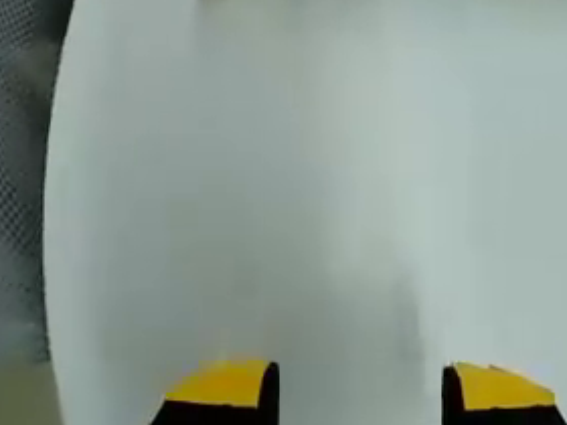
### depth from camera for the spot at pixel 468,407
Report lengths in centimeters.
8.0

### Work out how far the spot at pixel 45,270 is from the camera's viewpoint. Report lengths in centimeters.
15.7

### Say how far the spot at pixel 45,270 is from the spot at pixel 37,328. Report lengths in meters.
0.026

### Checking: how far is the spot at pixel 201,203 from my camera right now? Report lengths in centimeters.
15.4

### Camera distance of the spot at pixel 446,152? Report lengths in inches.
5.8

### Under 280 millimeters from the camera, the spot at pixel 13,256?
Yes

